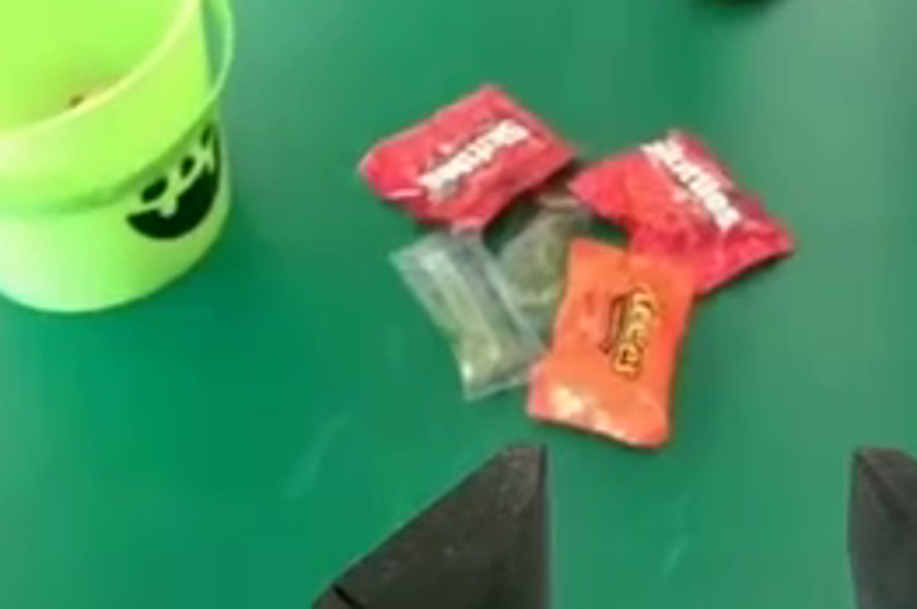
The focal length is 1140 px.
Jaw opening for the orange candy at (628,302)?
48 mm

